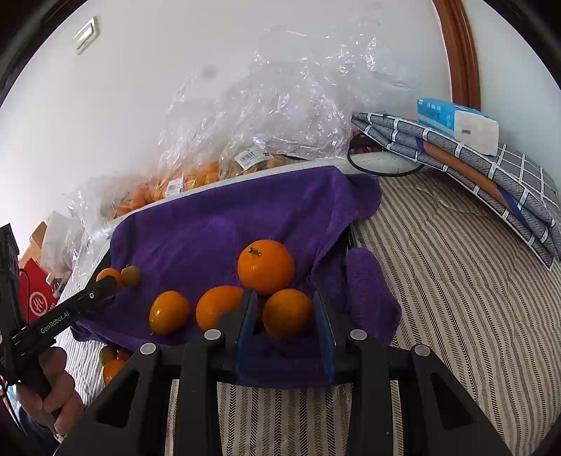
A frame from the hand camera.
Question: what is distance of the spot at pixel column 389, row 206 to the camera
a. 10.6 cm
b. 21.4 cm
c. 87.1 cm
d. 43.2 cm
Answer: b

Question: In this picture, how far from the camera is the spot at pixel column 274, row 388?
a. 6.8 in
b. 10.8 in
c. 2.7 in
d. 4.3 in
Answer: d

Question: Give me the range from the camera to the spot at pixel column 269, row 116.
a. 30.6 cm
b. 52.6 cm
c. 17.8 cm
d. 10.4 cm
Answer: a

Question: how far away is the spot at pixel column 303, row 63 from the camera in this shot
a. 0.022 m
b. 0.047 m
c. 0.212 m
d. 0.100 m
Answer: c

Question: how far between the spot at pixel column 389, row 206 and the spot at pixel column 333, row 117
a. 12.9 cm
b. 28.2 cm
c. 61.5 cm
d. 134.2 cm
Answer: a

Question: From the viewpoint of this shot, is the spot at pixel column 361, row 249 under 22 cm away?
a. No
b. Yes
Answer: b

